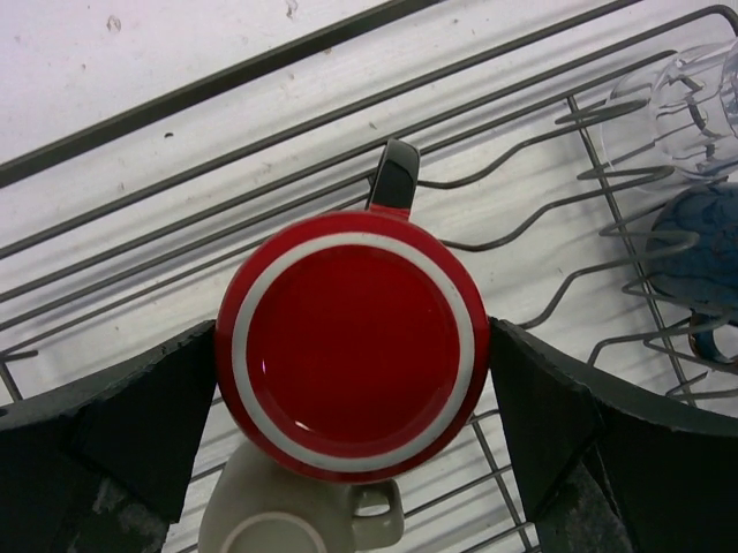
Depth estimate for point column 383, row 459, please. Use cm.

about 13.5cm

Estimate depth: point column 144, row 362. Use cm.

about 10.3cm

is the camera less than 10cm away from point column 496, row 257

no

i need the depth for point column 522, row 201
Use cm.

about 24.3cm

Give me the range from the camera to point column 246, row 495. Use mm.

about 163mm

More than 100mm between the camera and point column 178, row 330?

yes

